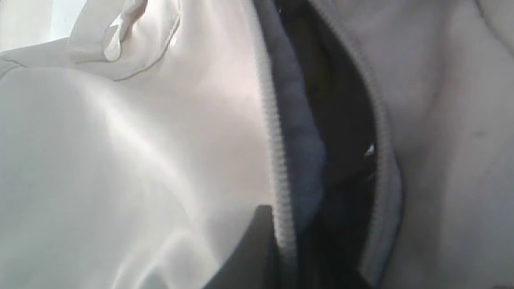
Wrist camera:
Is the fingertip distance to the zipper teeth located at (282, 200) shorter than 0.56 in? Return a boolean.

false

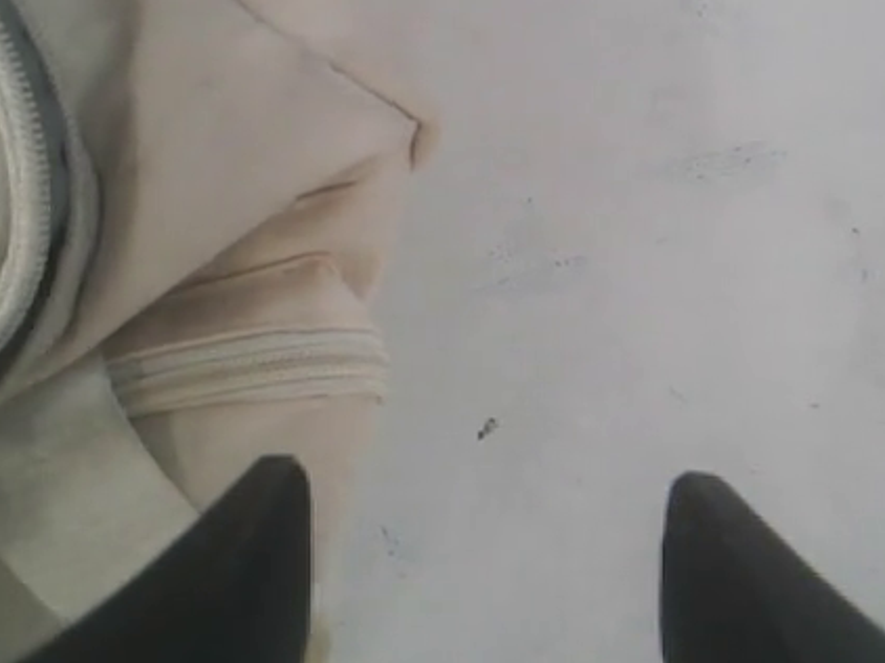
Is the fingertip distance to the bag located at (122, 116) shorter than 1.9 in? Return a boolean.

false

